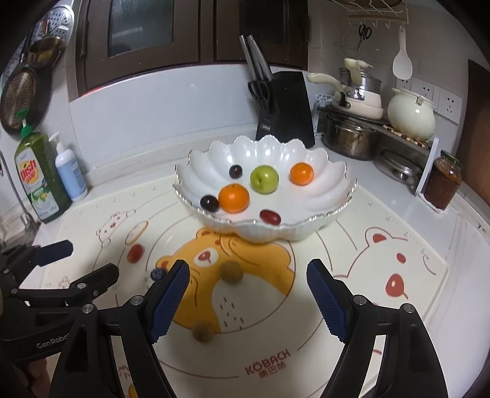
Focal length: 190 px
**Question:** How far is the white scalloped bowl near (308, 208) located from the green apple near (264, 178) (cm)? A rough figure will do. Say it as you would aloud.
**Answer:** Nine centimetres

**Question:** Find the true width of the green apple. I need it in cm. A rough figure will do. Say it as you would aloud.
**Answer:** Five centimetres

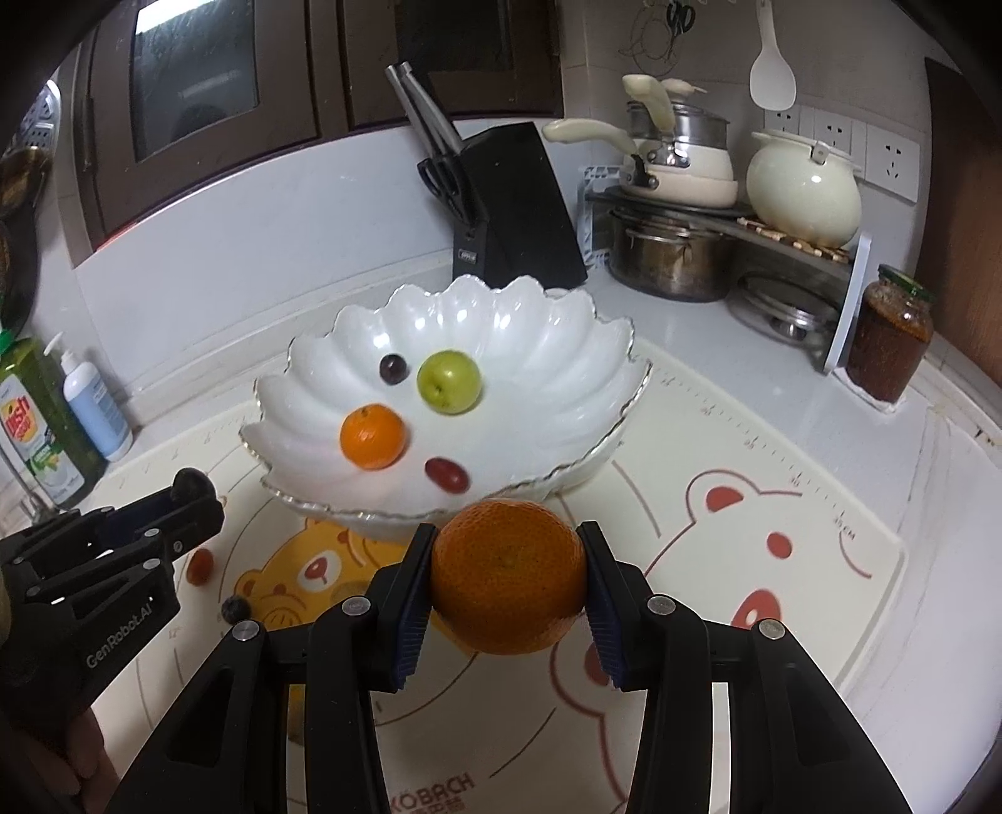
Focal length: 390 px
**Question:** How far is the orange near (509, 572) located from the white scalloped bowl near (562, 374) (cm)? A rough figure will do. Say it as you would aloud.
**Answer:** Twenty-five centimetres

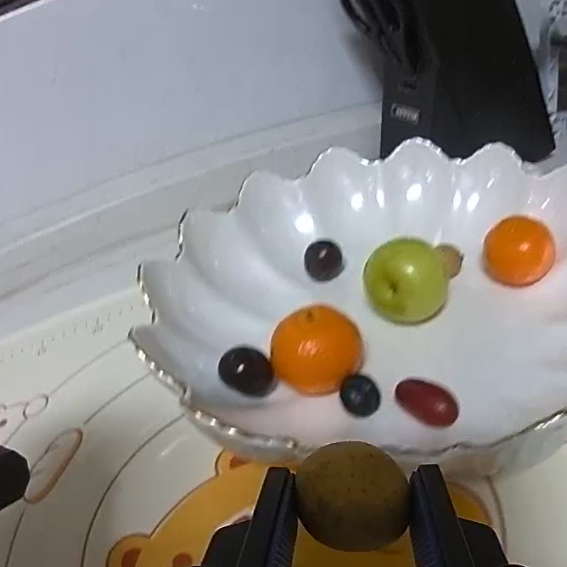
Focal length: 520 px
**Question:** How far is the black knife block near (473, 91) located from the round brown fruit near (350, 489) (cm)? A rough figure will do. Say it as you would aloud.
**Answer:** Forty-one centimetres

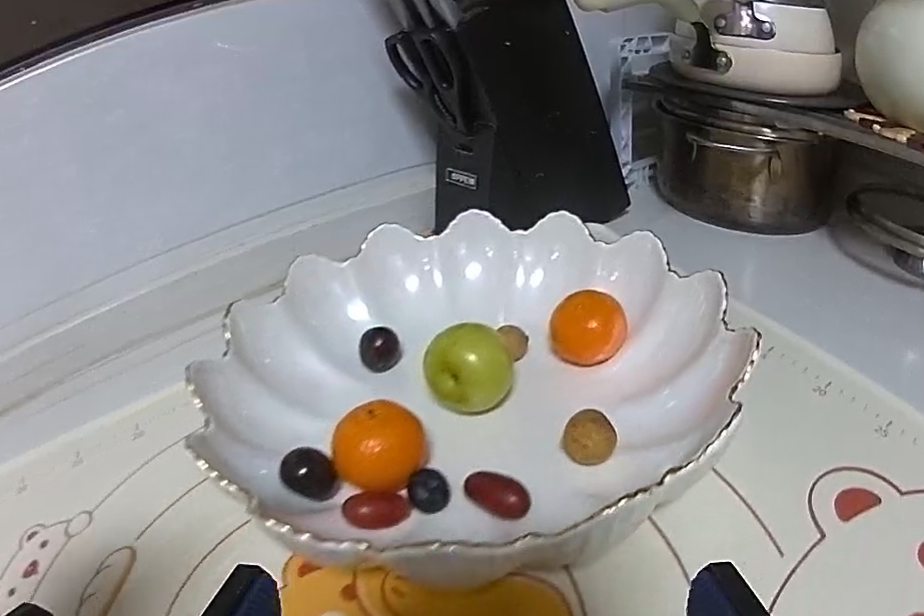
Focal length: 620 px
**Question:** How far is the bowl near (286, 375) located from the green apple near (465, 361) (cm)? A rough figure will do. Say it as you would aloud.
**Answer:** Eleven centimetres

